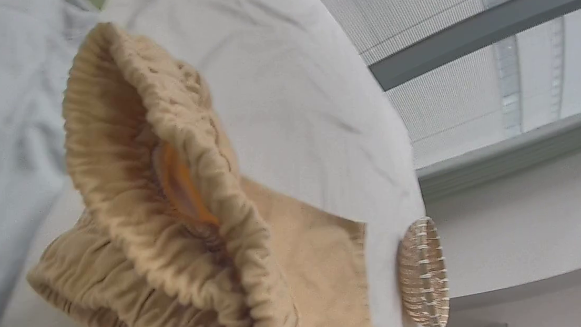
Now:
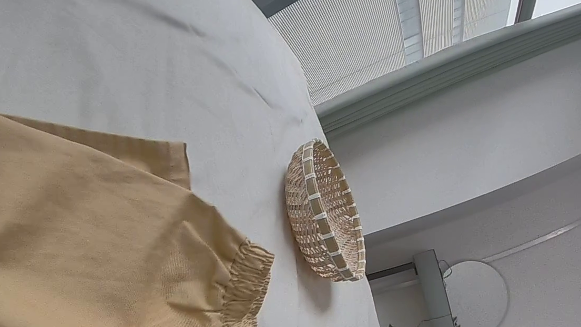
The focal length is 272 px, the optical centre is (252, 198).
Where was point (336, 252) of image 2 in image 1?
[431, 303]
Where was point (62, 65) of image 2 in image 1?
[311, 170]
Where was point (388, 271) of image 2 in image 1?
out of view
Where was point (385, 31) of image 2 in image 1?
[486, 108]
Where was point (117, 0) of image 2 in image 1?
[322, 115]
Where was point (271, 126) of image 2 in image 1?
[392, 201]
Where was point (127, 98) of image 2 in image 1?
[335, 190]
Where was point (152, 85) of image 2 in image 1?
[342, 180]
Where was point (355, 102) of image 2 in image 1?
[452, 170]
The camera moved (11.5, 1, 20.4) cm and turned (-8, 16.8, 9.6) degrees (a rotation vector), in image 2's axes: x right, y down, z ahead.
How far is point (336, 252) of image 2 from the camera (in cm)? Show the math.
Match in image 1: (431, 303)
Lens distortion: too large to triangulate
Depth ≈ 39.8 cm
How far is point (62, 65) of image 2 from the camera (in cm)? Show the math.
Match in image 1: (311, 170)
Lens distortion: too large to triangulate
Depth ≈ 18.1 cm
